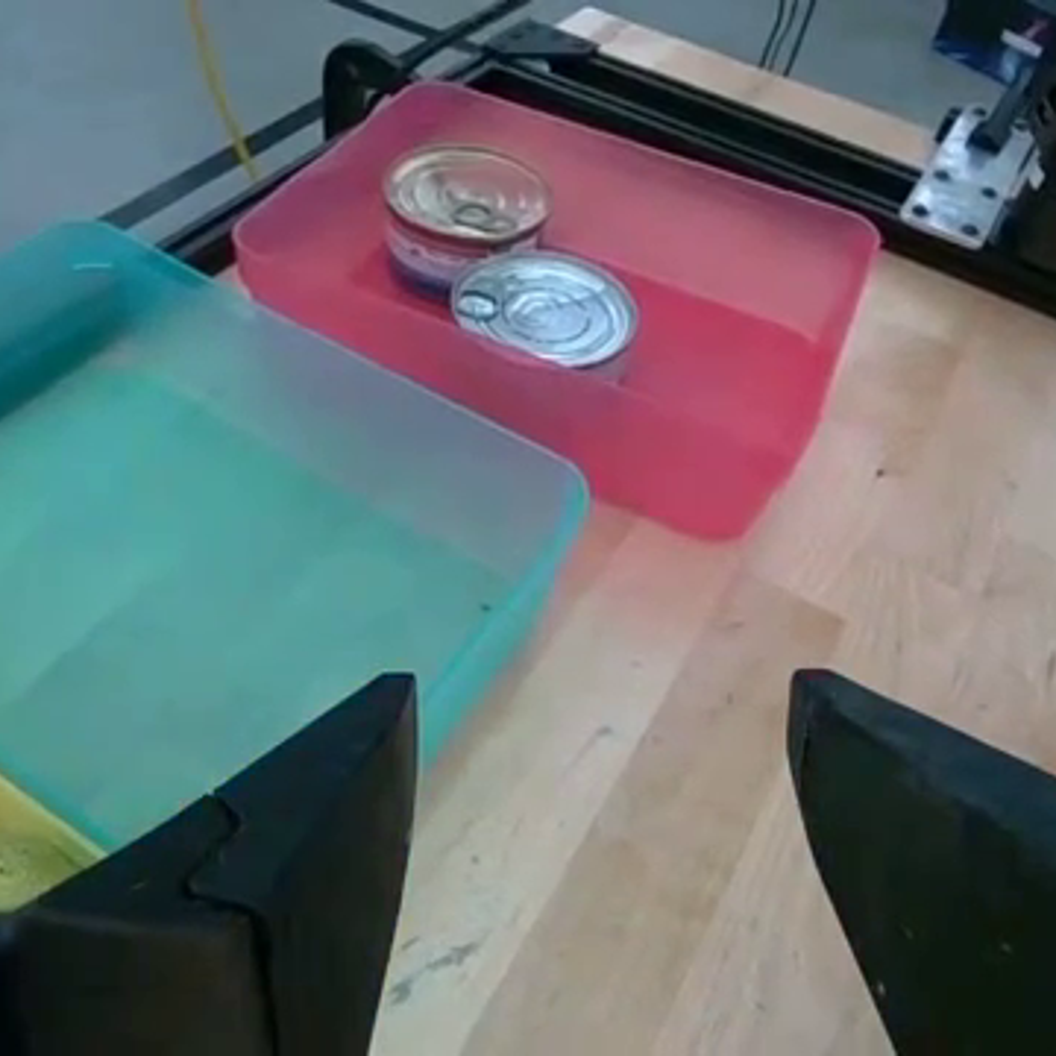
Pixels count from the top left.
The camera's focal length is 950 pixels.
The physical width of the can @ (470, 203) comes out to 8.6 cm.
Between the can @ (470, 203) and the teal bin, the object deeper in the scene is the can.
